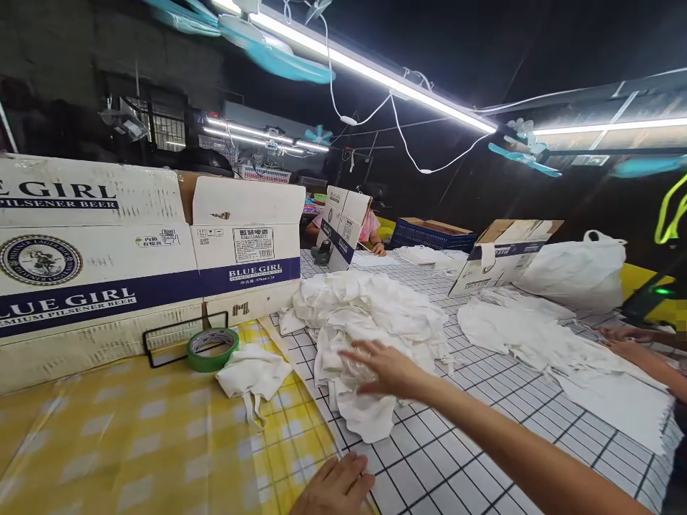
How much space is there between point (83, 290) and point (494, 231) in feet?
3.686

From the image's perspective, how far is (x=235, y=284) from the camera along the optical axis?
513 mm

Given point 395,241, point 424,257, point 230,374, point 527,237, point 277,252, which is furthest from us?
point 395,241

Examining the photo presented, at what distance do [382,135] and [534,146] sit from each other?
123.99 inches

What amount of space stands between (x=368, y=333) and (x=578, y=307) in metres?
1.339

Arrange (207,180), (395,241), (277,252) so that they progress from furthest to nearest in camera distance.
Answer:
(395,241)
(277,252)
(207,180)

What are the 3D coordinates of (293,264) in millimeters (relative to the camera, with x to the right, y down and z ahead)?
(-134, 25, 598)

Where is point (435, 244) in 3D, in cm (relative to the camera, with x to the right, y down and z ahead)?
(94.4, -18.4, 238.3)

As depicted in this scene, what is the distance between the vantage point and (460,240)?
2317 mm

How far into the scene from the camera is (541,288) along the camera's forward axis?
1.298 metres

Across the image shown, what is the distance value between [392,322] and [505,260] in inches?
33.87

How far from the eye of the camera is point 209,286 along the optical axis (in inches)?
18.56

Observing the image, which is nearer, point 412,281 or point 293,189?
point 293,189

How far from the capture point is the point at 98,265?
0.344 m

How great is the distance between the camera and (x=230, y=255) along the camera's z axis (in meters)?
0.480

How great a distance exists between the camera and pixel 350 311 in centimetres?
55.8

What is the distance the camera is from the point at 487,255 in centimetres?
91.6

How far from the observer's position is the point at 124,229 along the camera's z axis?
1.156ft

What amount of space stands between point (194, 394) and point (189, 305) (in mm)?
208

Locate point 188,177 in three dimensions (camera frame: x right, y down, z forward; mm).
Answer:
(-274, -189, 380)

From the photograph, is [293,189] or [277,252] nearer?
[293,189]

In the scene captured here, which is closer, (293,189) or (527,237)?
(293,189)

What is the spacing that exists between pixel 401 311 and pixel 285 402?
35.0 cm
